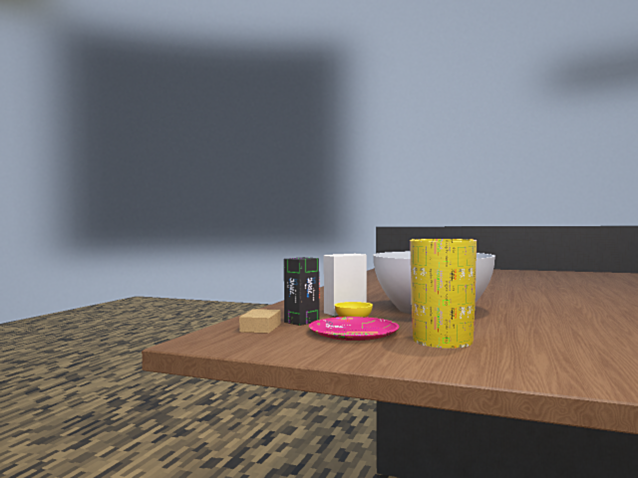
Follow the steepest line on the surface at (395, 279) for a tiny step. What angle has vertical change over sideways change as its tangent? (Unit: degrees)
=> 72 deg
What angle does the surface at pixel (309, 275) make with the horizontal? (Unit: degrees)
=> 90 deg
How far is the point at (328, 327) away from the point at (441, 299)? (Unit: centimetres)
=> 21.0 centimetres
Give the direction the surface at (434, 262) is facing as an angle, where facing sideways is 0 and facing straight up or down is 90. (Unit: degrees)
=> 1 deg
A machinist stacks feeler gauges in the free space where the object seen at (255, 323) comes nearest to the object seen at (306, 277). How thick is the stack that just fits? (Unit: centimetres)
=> 1.3 centimetres
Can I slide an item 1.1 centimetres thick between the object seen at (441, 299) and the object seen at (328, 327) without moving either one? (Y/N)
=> Y
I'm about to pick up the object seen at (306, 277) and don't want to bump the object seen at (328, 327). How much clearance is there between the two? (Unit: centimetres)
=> 3.0 centimetres
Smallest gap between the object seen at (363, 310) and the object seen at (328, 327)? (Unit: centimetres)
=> 0.8 centimetres
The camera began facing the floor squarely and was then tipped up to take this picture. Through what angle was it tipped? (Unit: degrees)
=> 88 deg
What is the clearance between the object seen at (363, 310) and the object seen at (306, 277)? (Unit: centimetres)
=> 3.0 centimetres
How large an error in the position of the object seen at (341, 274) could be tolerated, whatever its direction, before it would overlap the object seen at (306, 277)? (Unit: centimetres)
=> 5.1 centimetres
